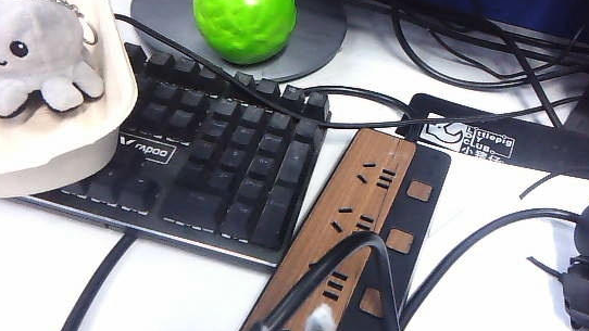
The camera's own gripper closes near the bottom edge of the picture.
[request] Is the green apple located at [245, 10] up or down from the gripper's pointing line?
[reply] down
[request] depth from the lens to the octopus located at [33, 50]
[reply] 28.5 cm
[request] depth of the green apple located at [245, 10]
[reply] 36.3 cm
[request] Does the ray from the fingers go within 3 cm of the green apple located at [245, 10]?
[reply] no
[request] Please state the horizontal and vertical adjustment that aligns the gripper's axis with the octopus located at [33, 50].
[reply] 16.7 cm to the left, 2.7 cm down
